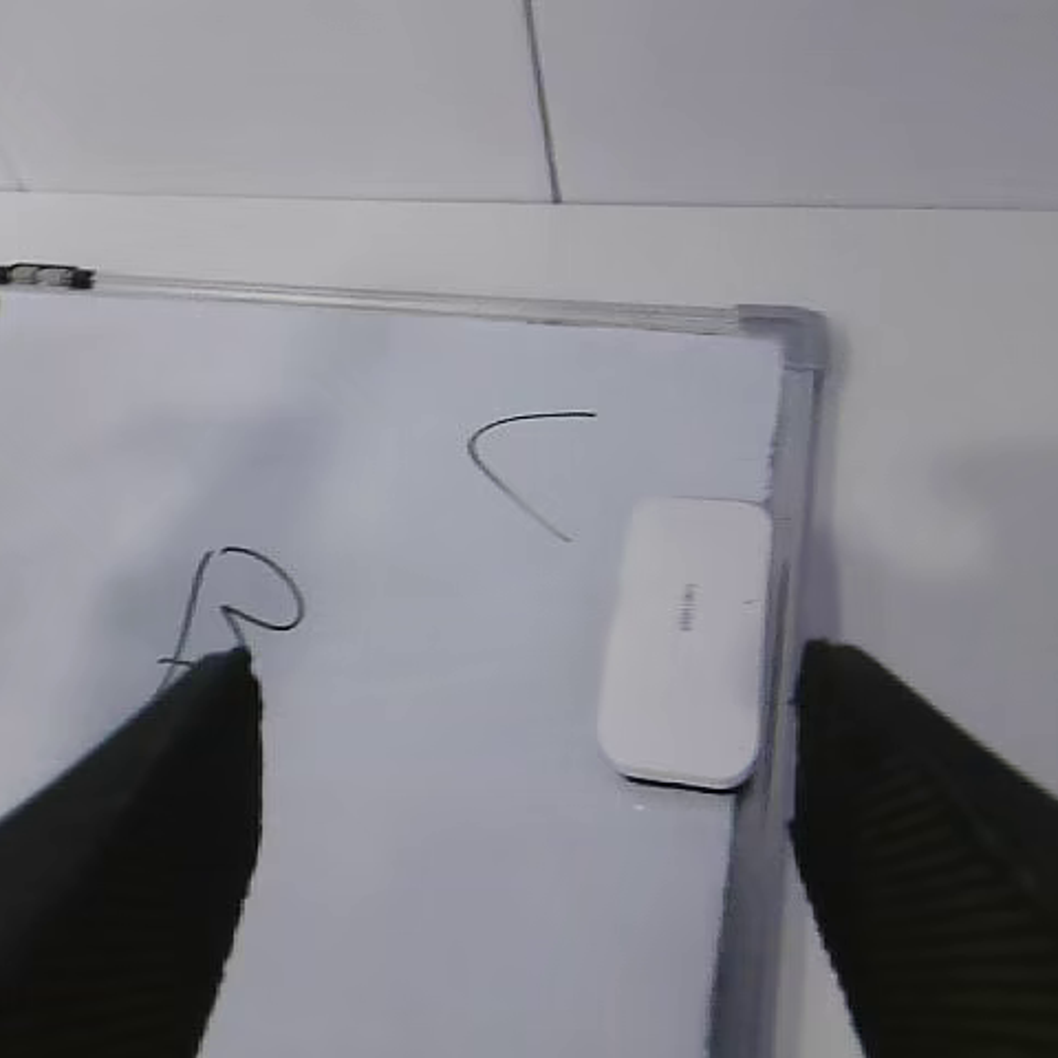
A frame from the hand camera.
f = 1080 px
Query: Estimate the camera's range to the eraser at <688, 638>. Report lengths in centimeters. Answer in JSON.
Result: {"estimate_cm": 43.1}
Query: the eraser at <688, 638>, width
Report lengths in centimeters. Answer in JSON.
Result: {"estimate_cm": 6.2}
